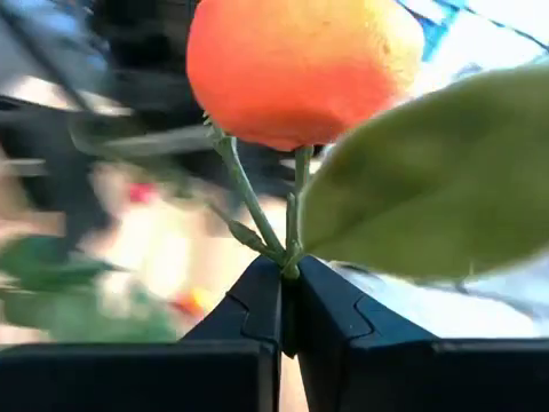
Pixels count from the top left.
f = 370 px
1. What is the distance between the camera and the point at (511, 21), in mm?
It's about 2728 mm away.
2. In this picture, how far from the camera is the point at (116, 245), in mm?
472 mm or so.
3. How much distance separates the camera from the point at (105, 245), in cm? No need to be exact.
Estimated at 47 cm.
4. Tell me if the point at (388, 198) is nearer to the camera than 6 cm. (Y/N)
N
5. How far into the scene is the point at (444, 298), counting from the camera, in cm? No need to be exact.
39 cm.
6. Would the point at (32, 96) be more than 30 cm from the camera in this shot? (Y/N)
Y
